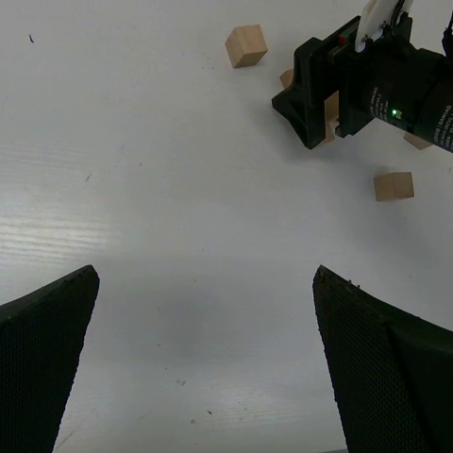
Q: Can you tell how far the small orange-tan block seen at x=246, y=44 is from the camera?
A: 0.373 m
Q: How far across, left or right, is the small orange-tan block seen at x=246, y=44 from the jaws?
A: 0.033 m to the right
